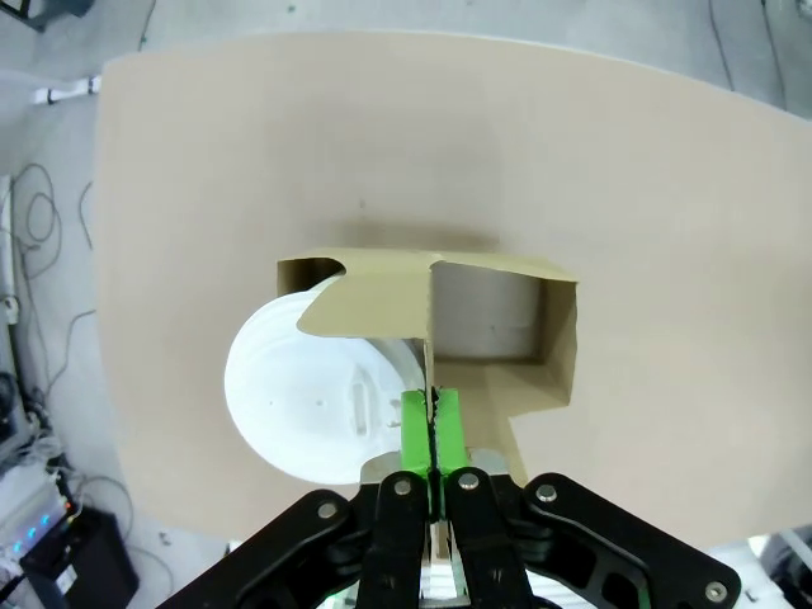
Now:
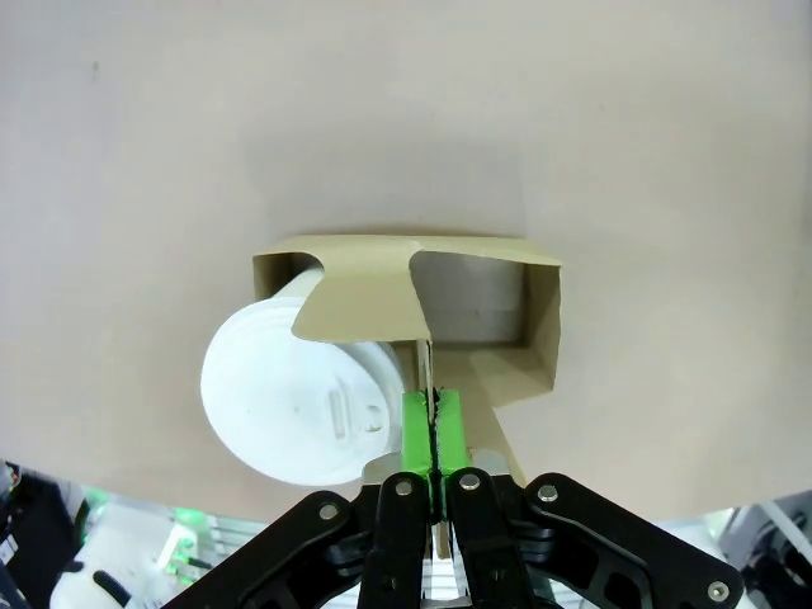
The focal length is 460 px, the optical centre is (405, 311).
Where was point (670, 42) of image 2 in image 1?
[778, 222]
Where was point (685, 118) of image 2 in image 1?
[780, 277]
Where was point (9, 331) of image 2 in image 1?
[224, 422]
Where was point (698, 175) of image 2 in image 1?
[783, 315]
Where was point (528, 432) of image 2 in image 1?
[663, 489]
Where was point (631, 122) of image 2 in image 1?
[750, 284]
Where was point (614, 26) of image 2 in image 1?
[748, 213]
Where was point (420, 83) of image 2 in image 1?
[633, 259]
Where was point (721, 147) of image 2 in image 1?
[798, 294]
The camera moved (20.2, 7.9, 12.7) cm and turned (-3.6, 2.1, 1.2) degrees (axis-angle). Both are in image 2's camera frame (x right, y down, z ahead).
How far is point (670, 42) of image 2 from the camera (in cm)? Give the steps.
In image 1: (778, 222)
Lens distortion: too large to triangulate
Depth ≈ 28.4 cm
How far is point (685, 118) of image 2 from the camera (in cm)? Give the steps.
In image 1: (780, 277)
Lens distortion: too large to triangulate
Depth ≈ 30.2 cm
